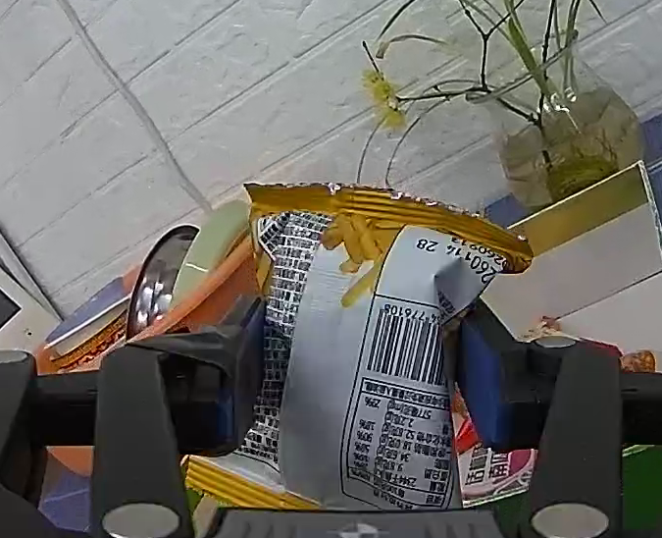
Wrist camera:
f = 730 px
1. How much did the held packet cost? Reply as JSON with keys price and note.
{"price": null, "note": "can't tell the price from the photo"}
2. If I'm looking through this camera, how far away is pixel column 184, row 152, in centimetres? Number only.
71.6
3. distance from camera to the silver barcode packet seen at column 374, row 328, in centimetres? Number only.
12.4
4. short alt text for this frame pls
Gripper holding a snack packet
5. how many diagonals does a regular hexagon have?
9 diagonals
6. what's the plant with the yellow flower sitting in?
It's in a clear, rounded glass-like vase.
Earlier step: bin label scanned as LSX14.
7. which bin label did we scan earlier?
LSX14
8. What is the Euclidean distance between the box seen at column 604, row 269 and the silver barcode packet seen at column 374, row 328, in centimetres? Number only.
29.7
